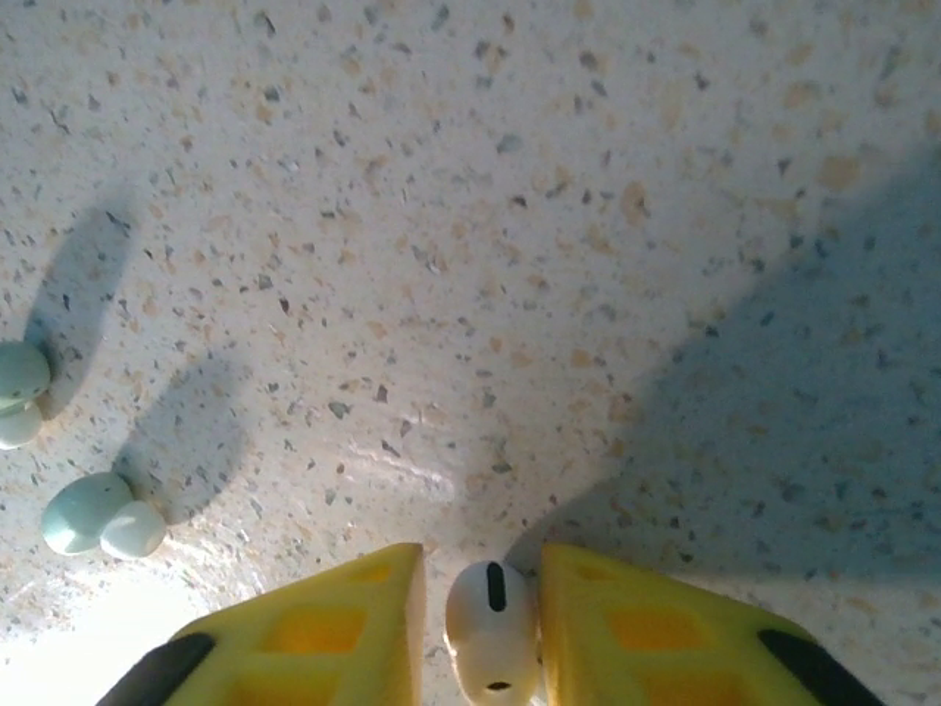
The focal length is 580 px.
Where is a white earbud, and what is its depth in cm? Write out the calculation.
Location: (491, 611)
Edge pixels: (446, 637), (535, 632)
Size in the image = √((535 - 446)² + (637 - 632)²) = 89 px
Physical size ≈ 1.4 cm
Distance = focal length × physical size / size in the image = 580 × 1.4 / 89 = 9.1 cm
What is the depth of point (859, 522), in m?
0.077
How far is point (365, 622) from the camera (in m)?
0.067
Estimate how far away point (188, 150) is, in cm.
10.4
